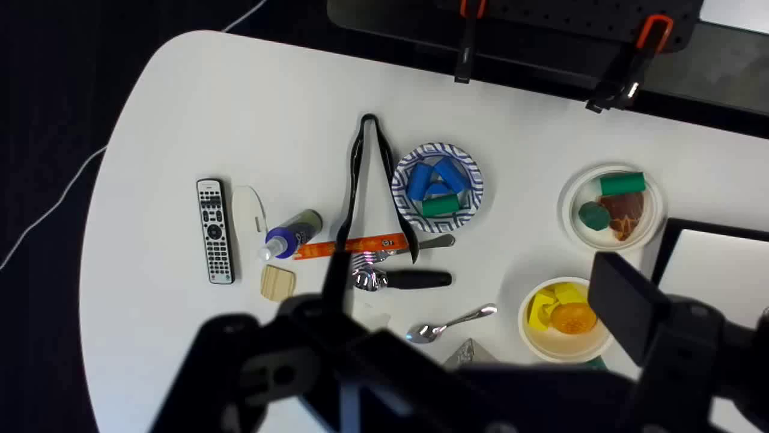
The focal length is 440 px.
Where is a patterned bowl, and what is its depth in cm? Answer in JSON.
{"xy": [436, 224], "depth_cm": 75.3}
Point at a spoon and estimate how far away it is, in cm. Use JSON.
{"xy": [423, 332], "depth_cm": 81.8}
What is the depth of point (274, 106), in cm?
78.8
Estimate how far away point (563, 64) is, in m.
0.638
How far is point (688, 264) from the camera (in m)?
0.694
